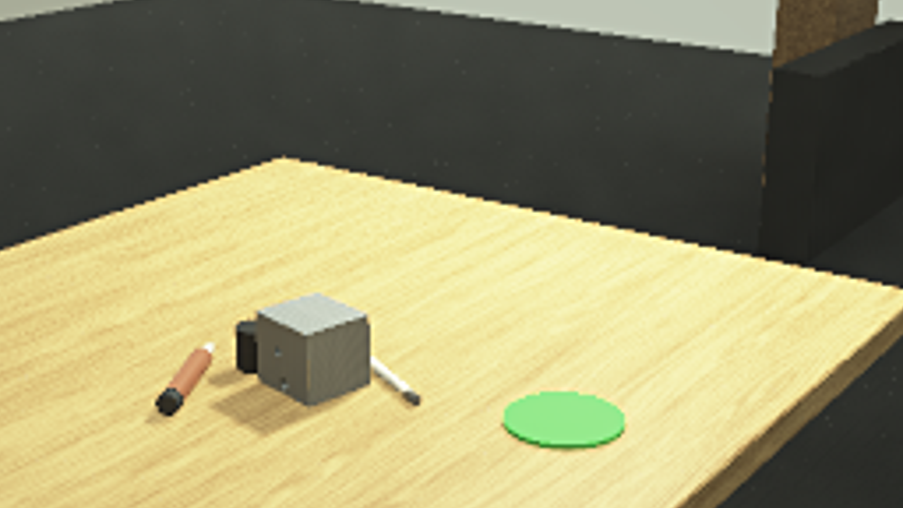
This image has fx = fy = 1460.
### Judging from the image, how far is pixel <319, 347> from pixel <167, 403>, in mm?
113

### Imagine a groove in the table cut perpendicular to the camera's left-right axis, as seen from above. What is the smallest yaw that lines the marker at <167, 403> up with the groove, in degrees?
7

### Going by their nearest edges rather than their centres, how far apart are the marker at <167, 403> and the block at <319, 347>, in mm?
40

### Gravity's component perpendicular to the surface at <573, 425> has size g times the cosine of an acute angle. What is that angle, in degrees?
1

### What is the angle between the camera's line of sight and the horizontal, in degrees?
19

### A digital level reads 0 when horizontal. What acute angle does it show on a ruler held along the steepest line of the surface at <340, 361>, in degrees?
90

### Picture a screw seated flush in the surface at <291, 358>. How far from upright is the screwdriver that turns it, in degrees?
90

